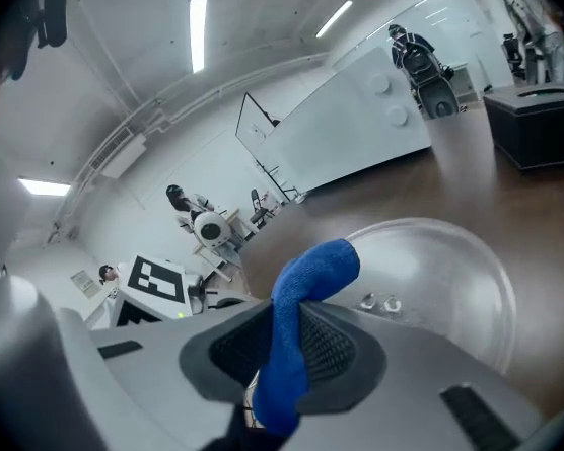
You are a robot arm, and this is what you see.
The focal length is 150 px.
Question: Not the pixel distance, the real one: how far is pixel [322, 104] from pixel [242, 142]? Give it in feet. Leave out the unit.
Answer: 8.4

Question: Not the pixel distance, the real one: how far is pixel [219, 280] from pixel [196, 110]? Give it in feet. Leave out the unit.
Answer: 11.6

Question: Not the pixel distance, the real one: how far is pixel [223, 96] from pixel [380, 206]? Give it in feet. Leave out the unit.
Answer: 13.4

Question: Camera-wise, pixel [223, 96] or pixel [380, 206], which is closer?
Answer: pixel [380, 206]

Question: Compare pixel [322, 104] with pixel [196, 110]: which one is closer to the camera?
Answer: pixel [322, 104]

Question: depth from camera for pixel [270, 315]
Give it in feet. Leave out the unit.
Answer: 0.3

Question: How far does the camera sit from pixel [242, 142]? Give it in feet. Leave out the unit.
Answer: 8.1

